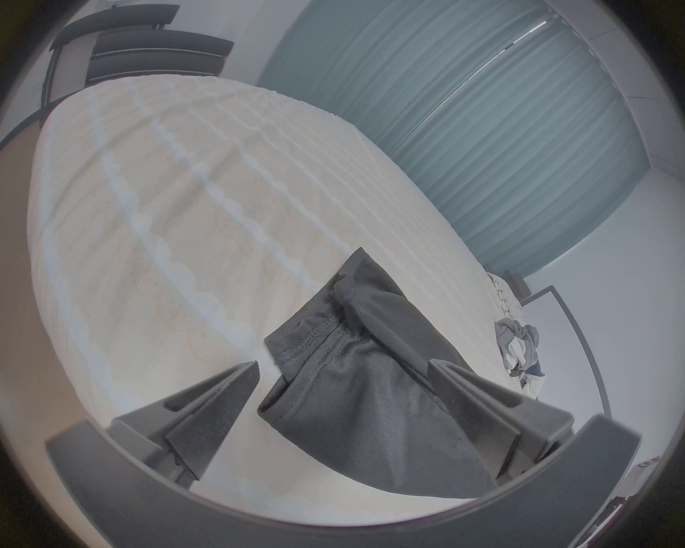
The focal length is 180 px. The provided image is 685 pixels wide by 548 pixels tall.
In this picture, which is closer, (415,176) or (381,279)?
(381,279)

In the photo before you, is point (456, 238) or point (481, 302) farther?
point (456, 238)

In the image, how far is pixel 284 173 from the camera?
0.231 m

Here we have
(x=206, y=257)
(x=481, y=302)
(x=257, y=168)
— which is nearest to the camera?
(x=206, y=257)

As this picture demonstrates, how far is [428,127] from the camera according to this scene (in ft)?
3.650

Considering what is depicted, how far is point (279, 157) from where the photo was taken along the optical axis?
0.245m

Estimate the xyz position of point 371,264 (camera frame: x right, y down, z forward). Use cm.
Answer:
(3.3, -1.1, 20.4)

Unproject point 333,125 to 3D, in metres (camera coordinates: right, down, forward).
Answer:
(-0.033, -0.621, 0.646)

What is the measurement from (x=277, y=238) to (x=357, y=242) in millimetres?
116

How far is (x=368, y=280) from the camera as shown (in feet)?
0.636

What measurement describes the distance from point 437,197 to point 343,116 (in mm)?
1067

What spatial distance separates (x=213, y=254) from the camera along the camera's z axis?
122mm

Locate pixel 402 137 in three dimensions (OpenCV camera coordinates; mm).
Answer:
(487, -1085, 1230)

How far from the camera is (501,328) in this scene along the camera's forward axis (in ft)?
1.767

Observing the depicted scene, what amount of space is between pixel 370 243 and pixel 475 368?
31.9cm

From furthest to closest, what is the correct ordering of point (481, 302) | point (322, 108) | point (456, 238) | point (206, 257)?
point (322, 108) > point (456, 238) > point (481, 302) > point (206, 257)

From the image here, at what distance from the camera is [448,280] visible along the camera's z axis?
0.429 metres

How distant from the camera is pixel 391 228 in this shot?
35.5 centimetres

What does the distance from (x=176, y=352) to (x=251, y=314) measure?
53 millimetres

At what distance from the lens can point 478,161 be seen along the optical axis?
109.3 cm

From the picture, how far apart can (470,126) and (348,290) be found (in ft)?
5.560

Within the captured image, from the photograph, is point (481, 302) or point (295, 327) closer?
point (295, 327)

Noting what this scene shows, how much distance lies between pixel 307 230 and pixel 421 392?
0.210 m
